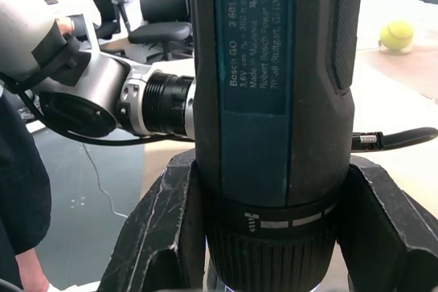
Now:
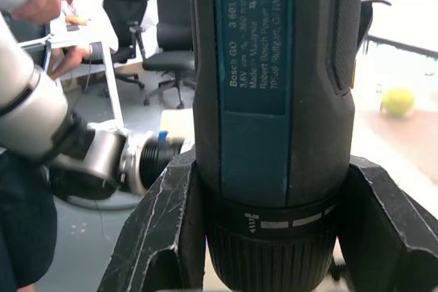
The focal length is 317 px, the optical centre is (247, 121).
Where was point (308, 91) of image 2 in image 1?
on the gripper
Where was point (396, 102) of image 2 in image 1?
[395, 36]
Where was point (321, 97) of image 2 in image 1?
on the gripper
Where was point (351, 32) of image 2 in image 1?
on the gripper
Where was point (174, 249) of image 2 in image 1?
on the gripper
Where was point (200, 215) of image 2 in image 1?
on the gripper
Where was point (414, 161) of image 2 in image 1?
[417, 88]
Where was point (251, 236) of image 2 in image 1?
on the gripper
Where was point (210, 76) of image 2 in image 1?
on the gripper
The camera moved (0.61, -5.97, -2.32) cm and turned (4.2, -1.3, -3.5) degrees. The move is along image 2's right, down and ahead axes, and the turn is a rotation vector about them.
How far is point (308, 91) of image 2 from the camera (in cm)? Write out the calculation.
Match in image 1: it moves with the camera, so can't triangulate
Depth ≈ 6.2 cm
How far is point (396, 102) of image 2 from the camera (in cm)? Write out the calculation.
Match in image 1: (395, 36)
Lens distortion: small
With the camera's turn undone = (395, 36) rotated by (-4.2, 1.3, 3.5) degrees = (406, 69)
Parallax in y = 69 - 102 = -33 px
Pixels from centre = 69 - 121 = -52 px
Depth = (focal length · move down - pixels from centre · move ahead) / parallax = (317 · (-5.97) - (-52) · (-2.32)) / (-33) = (-1892.49 - 120.64) / (-33) = -2013.13 / (-33) = 61.0 cm
